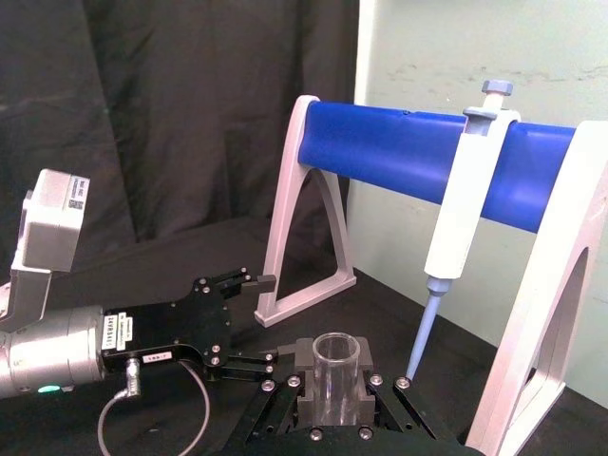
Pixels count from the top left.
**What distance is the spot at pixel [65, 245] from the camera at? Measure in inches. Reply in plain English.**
The depth is 7.7 inches.

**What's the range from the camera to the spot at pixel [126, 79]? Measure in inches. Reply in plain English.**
Its depth is about 23.5 inches.

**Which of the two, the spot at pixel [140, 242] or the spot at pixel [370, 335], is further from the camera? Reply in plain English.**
Probably the spot at pixel [140, 242].

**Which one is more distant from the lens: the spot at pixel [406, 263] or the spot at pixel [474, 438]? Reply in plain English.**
It would be the spot at pixel [406, 263].

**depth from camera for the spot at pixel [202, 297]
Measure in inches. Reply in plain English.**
Approximately 13.1 inches.

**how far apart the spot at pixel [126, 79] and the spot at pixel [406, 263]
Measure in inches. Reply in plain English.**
Roughly 28.8 inches.

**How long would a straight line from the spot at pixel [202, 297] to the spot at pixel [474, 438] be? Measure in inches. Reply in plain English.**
The distance is about 9.7 inches.

